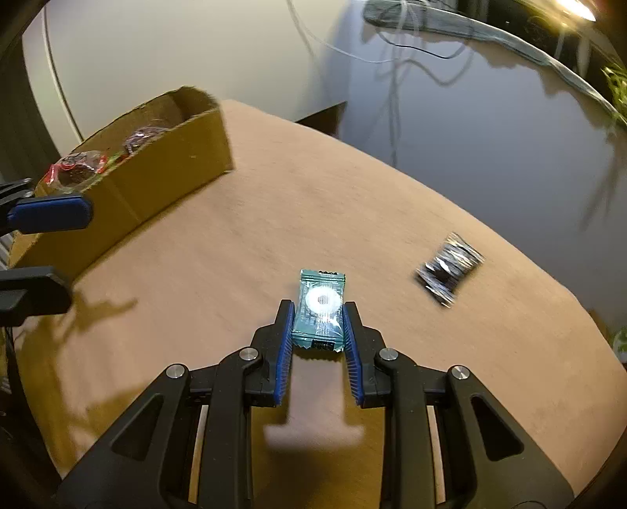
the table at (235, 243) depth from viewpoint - 15 cm
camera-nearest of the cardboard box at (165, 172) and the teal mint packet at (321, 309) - The teal mint packet
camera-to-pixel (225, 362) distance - 7 cm
